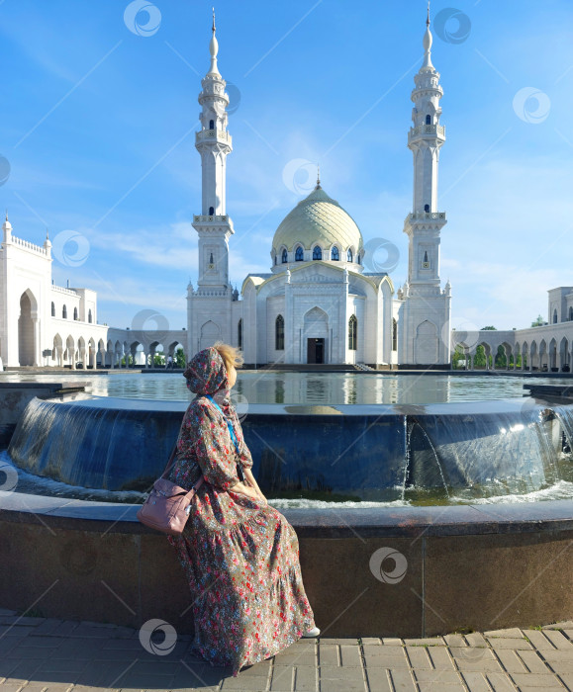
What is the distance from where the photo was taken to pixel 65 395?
802cm

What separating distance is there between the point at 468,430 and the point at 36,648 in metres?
4.37

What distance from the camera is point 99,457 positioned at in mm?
5613

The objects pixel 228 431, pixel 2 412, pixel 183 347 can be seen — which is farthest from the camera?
pixel 183 347

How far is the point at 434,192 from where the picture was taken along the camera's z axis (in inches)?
1384

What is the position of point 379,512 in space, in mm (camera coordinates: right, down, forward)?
(551, 988, 2957)

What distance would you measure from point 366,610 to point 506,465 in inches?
133

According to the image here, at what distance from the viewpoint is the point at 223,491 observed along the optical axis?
8.07 feet

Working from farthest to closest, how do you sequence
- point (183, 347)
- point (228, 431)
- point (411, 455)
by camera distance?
point (183, 347) > point (411, 455) > point (228, 431)

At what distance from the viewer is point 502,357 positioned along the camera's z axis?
56844 mm

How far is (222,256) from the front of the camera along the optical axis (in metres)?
37.1

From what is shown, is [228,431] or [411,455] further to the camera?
[411,455]

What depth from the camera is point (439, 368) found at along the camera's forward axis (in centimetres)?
3475

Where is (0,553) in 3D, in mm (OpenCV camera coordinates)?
(-1734, 1257, 3025)

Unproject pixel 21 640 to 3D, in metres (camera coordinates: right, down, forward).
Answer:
(-1.42, 1.57, 2.66)

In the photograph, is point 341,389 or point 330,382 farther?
point 330,382

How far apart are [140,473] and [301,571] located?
3157 millimetres

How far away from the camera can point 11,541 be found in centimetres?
300

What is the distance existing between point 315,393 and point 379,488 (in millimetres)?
5367

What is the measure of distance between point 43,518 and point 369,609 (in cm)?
194

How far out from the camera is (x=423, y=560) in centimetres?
278

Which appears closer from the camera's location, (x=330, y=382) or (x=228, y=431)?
(x=228, y=431)

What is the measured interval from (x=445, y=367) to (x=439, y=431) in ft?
104
